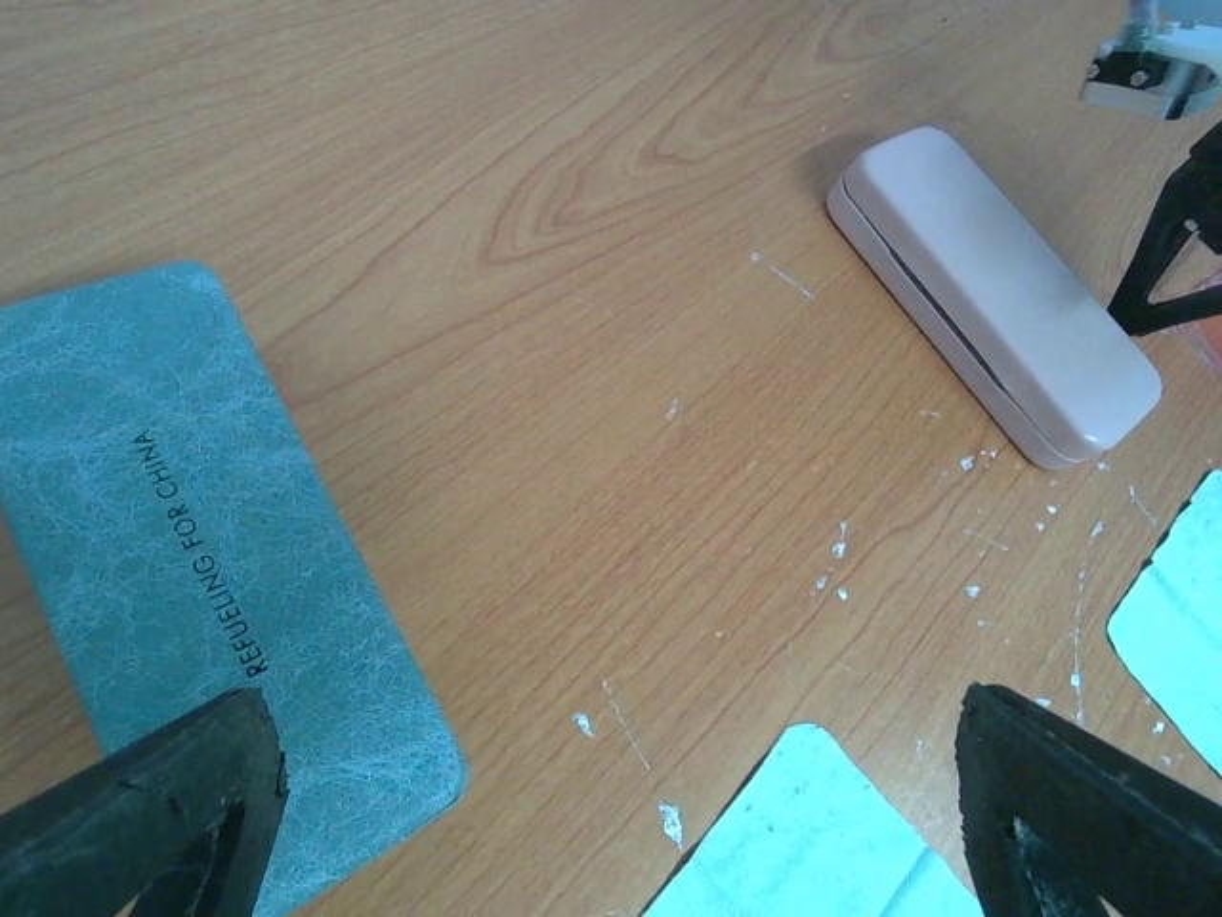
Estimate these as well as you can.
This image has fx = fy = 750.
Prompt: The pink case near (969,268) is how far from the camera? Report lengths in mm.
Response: 314 millimetres from the camera.

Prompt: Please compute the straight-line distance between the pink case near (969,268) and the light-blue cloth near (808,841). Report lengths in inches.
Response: About 9.2 inches apart.

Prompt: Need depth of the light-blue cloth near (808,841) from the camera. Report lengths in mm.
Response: It's about 227 millimetres away.

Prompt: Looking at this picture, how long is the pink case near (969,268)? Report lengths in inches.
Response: Approximately 6.3 inches.

